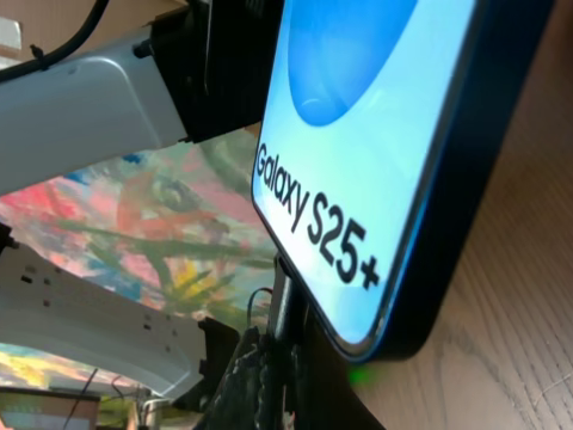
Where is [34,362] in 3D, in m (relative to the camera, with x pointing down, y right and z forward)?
(0.620, -1.061, 1.570)

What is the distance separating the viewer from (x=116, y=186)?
964 mm

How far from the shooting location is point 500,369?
0.267m

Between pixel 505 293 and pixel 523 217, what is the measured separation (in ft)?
0.176

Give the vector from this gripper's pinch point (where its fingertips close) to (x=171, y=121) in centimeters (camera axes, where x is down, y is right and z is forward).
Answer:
(-8.4, -5.6, 10.6)

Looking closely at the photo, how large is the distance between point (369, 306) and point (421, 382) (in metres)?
0.311

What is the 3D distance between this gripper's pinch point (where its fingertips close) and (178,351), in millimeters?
295

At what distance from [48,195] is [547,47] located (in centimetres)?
104.5

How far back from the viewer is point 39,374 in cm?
164.5

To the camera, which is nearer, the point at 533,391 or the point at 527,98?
the point at 533,391

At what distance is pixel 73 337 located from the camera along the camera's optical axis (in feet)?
0.978

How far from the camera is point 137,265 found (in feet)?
3.917

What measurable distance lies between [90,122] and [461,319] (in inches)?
11.38

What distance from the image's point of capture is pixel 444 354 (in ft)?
1.018

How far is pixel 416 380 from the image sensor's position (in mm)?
331

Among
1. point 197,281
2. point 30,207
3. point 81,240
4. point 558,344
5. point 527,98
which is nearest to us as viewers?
point 558,344

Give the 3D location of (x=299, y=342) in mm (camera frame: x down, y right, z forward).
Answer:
(28, 3, 85)

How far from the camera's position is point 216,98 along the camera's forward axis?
0.648 ft

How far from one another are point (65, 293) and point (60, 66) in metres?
0.196

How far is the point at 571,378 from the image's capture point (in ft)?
0.752

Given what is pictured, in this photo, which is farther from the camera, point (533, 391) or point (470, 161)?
point (533, 391)

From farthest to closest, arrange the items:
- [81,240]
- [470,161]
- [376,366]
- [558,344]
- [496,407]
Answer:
[81,240]
[376,366]
[496,407]
[558,344]
[470,161]

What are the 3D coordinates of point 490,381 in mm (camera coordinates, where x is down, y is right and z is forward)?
(115, 140, 272)

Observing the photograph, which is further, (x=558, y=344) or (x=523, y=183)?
(x=523, y=183)

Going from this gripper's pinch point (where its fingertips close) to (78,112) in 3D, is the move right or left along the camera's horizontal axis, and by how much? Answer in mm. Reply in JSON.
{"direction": "left", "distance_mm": 101}

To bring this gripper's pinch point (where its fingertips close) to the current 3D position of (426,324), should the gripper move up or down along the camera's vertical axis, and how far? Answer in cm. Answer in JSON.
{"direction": "up", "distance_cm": 1.9}

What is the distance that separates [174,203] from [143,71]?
0.879 m
